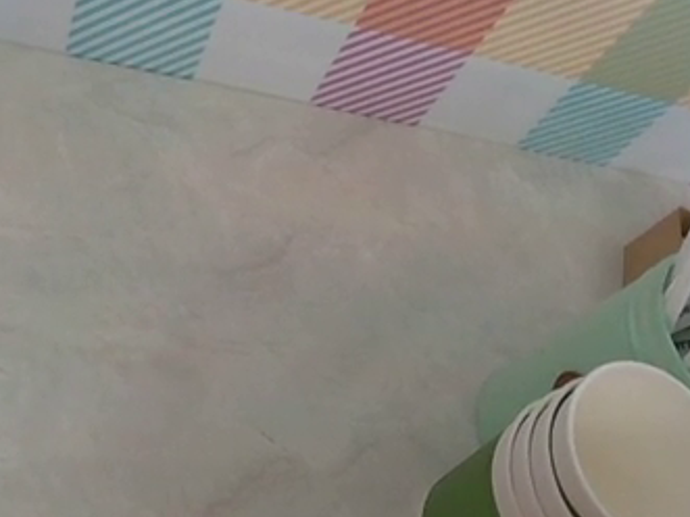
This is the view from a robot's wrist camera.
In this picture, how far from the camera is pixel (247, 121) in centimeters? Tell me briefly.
Roughly 57.1 centimetres from the viewpoint.
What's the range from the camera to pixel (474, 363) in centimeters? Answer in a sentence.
Pixel (474, 363) sits about 55.1 centimetres away.
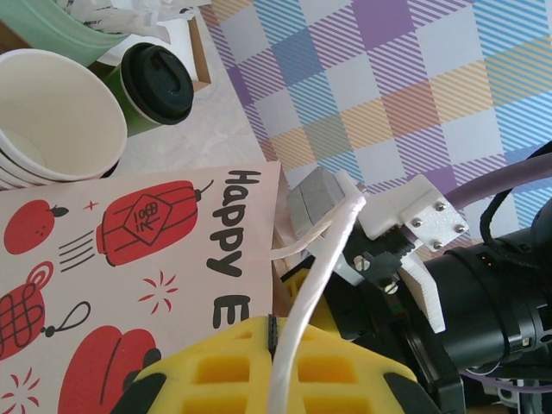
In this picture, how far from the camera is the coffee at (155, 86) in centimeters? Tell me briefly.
Roughly 34.4 centimetres from the viewpoint.
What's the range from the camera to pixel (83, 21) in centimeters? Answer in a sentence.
Pixel (83, 21) sits about 24.8 centimetres away.
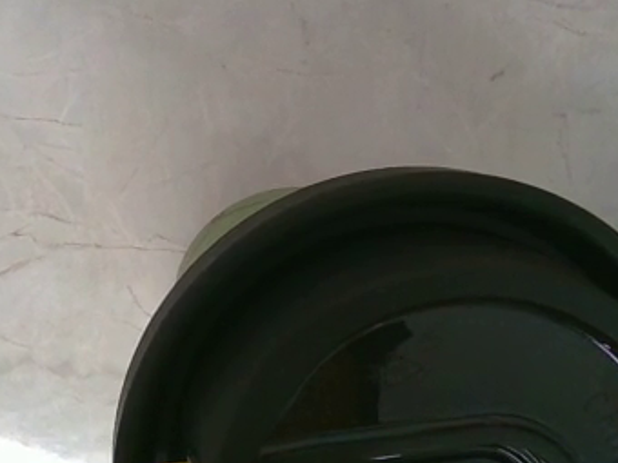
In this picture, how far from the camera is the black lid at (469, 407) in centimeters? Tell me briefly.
Roughly 9.4 centimetres from the viewpoint.
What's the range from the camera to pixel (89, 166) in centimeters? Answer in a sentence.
Pixel (89, 166) sits about 19.1 centimetres away.
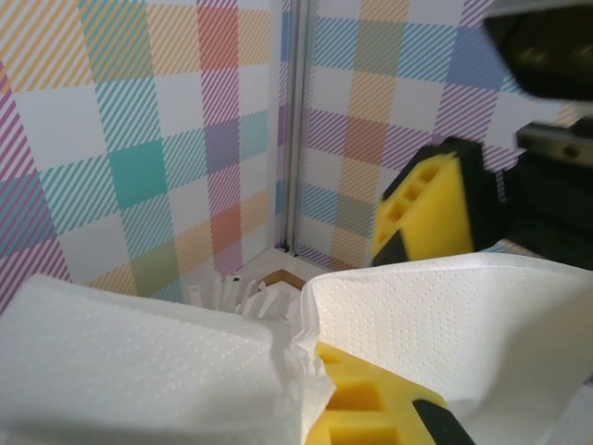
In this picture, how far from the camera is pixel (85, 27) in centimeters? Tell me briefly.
Roughly 41.2 centimetres from the viewpoint.
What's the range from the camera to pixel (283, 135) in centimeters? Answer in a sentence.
Pixel (283, 135) sits about 81.5 centimetres away.
